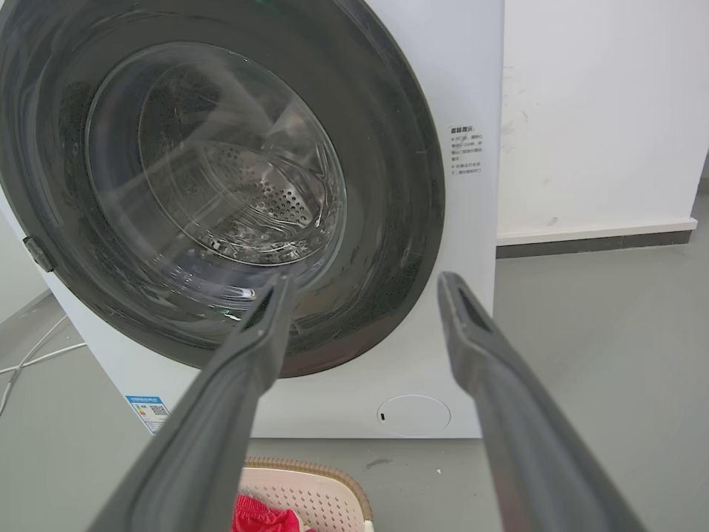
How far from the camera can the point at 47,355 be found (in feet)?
3.458

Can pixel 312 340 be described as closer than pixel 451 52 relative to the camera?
No

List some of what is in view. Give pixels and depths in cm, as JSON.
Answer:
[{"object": "basket", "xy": [317, 496], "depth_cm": 46.9}]

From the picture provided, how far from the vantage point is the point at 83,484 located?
668 millimetres

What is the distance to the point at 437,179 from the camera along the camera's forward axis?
32.6 centimetres

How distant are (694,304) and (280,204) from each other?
0.914 meters

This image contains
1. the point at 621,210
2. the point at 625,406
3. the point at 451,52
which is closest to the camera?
the point at 451,52

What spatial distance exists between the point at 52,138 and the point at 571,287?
103.7 centimetres

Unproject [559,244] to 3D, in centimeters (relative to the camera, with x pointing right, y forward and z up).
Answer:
(57.9, 102.2, 6.3)

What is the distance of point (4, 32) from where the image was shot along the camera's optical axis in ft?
1.089

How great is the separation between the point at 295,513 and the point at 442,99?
0.542 metres

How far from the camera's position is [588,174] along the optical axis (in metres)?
0.912

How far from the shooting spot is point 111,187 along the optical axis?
1.444 ft

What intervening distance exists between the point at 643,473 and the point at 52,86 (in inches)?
35.18

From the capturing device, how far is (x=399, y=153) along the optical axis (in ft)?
1.073

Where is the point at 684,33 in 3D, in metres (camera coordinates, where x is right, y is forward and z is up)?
(0.705, 0.730, 0.497)

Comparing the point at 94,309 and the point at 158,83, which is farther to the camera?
the point at 94,309

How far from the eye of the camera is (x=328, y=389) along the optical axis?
0.575 metres
